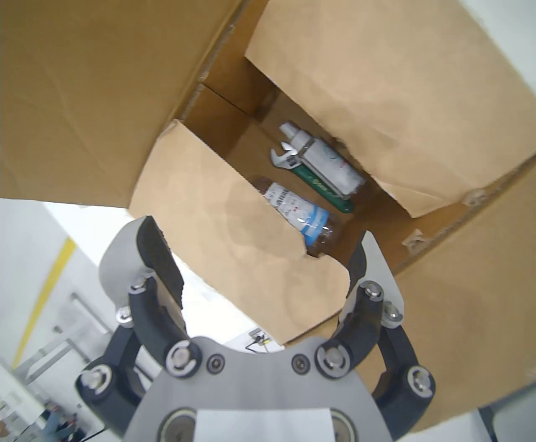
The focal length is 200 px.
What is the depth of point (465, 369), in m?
0.158
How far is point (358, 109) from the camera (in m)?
0.166
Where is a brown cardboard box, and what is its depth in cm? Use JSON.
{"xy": [94, 80], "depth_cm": 12.3}
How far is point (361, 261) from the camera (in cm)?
10.2
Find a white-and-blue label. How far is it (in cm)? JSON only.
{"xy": [310, 218], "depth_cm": 26.7}
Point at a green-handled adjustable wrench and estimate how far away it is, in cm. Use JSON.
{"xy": [289, 161], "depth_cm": 29.6}
